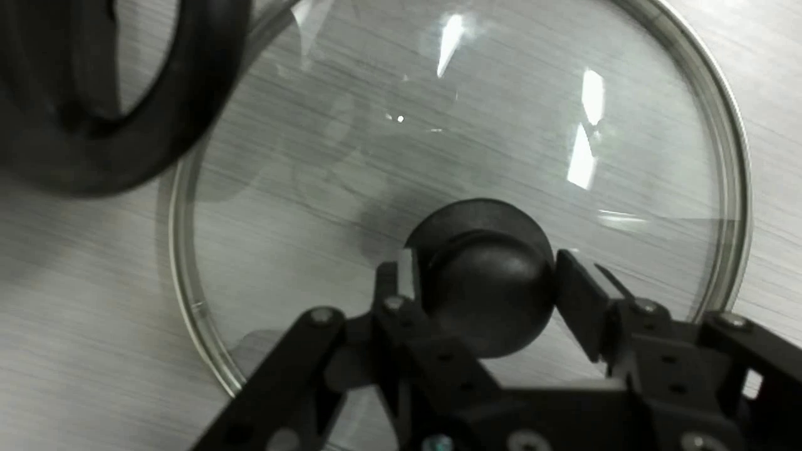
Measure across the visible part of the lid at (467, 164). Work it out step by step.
Real span ≈ 24.2 cm
Opposite edges: (172, 211), (739, 122)
Apparent span = √((739 − 172)² + (211 − 122)²) = 574 px
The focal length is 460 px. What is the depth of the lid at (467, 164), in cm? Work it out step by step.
Distance from the camera = focal length × real span / apparent span = 460 × 24.2 / 574 = 19.4 cm
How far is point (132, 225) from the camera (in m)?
0.20
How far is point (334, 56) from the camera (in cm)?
18.4
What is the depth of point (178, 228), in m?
0.20
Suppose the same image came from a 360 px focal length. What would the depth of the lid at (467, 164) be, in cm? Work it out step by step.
Distance from the camera = focal length × real span / apparent span = 360 × 24.2 / 574 = 15.2 cm
